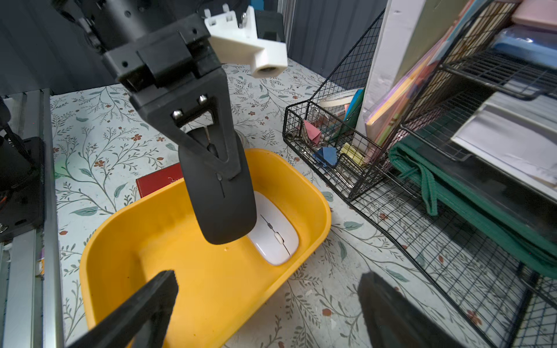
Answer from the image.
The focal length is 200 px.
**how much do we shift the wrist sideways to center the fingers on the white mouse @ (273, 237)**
0.3 cm right

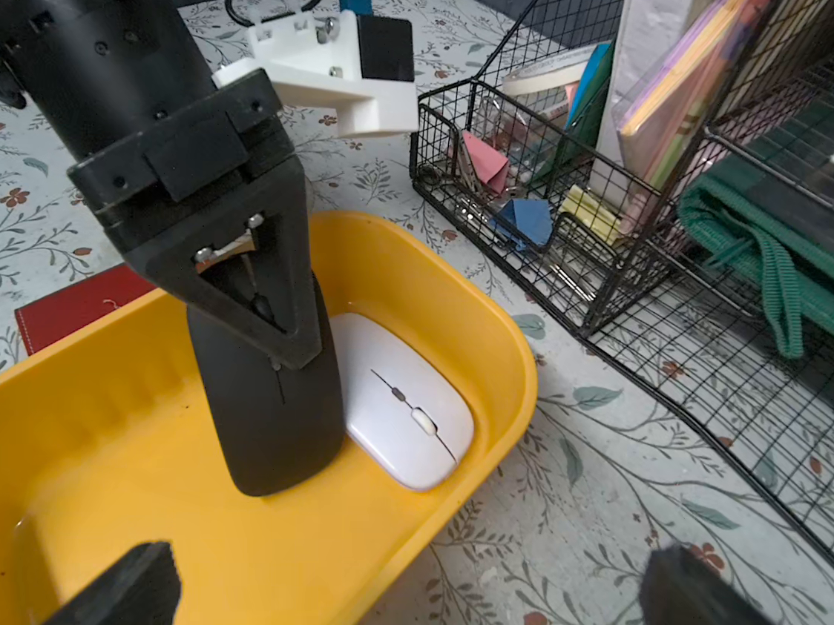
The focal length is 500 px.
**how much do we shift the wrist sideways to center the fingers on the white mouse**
0.7 cm left

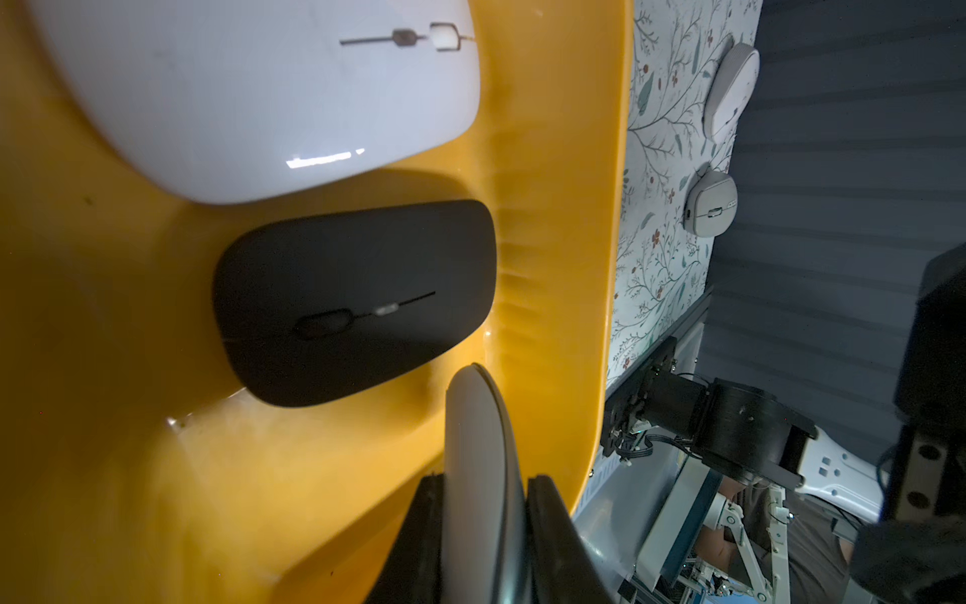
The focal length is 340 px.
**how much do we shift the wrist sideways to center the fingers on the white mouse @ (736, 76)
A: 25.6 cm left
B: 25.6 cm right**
B: 25.6 cm right

